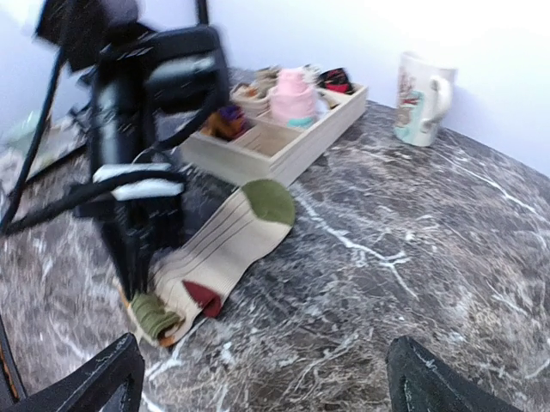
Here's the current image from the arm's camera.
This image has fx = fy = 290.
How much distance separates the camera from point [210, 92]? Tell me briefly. Point [210, 92] lies at roughly 20.5 cm from the camera.
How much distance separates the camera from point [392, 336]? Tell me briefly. Point [392, 336] lies at roughly 21.1 cm from the camera.
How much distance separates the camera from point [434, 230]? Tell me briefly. Point [434, 230] lies at roughly 29.4 cm from the camera.
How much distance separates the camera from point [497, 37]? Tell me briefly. Point [497, 37] lies at roughly 34.1 cm from the camera.
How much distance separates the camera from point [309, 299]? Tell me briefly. Point [309, 299] lies at roughly 24.3 cm from the camera.
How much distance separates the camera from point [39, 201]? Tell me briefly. Point [39, 201] lies at roughly 36.1 cm from the camera.
